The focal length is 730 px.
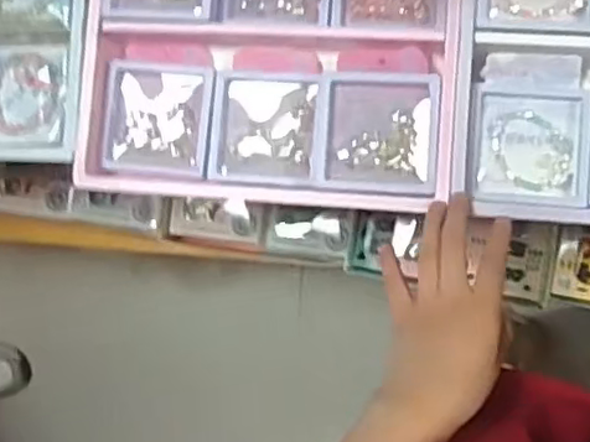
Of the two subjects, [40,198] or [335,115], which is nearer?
[335,115]

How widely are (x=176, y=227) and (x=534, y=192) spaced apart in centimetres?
45.6

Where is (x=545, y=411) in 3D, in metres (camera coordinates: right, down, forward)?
(0.169, 0.127, 0.487)

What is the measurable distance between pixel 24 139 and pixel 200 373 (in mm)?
810

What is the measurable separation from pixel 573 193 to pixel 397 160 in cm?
13.4

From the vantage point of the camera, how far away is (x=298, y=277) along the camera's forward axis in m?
1.26

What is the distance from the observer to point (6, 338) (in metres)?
1.38

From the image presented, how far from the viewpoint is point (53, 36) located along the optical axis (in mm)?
592

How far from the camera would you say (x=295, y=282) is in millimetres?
1257

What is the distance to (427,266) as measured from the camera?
0.49m

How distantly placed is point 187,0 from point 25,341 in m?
0.98

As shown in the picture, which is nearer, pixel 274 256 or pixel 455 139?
pixel 455 139

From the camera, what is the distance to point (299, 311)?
1.26 meters

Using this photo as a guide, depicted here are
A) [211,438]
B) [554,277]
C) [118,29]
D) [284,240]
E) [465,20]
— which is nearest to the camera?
[465,20]

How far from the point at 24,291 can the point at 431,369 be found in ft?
3.53

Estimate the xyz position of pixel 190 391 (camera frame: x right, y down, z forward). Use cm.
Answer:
(-18.4, 30.4, 134.5)

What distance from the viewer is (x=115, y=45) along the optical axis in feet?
1.99

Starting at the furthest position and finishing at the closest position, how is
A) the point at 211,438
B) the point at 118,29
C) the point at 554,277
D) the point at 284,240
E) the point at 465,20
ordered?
the point at 211,438, the point at 284,240, the point at 554,277, the point at 118,29, the point at 465,20

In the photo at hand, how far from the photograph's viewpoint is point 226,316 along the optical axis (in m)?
1.31

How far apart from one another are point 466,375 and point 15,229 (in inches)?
27.37

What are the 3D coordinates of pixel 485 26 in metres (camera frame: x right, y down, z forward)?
(0.141, -0.144, 0.525)

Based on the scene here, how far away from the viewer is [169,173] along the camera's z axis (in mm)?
587

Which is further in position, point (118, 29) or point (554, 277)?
point (554, 277)
